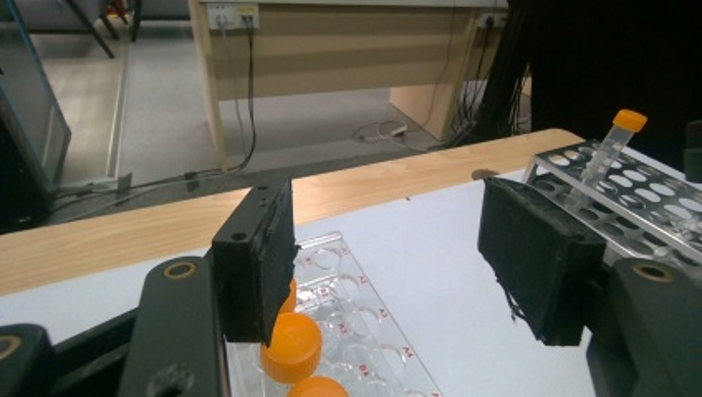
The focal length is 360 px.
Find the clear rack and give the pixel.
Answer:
(356, 305)

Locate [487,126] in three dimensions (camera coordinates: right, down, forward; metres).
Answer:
(0.574, -0.301, 1.501)

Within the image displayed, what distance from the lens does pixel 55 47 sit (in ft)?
9.229

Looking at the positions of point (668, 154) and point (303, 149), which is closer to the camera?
point (668, 154)

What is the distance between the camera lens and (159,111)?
205.3 centimetres

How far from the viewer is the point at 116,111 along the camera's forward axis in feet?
6.601

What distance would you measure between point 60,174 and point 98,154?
250 millimetres

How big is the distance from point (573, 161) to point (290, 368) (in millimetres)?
336

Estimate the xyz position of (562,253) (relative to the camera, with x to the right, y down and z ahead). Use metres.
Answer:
(0.042, 0.011, 0.071)

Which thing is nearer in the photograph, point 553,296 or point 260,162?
point 553,296

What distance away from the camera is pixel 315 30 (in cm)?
137.4

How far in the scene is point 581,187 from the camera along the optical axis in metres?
0.310

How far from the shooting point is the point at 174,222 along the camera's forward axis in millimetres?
363

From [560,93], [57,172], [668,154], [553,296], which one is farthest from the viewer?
[57,172]

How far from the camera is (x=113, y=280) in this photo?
0.277 m

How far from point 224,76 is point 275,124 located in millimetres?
661

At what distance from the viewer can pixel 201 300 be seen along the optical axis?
0.197ft

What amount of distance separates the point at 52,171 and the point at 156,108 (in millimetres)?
864
